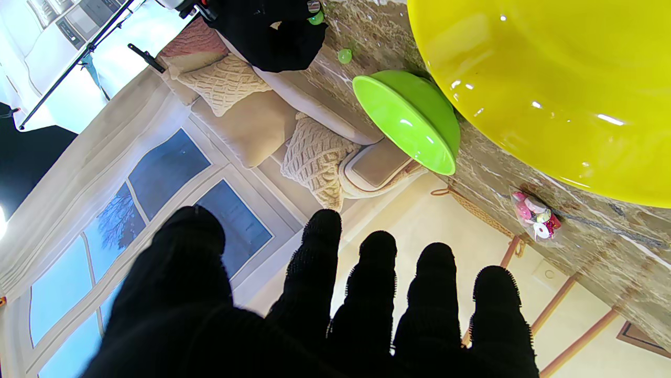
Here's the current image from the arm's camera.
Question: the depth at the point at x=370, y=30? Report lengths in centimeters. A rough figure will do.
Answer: Around 29 cm.

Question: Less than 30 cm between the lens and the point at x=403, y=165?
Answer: No.

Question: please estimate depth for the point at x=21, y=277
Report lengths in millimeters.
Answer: Around 783 mm.

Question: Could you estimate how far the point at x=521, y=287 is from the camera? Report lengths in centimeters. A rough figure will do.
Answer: Around 50 cm.

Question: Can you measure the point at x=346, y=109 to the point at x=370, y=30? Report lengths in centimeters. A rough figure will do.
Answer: Around 34 cm.

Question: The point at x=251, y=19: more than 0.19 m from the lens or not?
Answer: Yes.

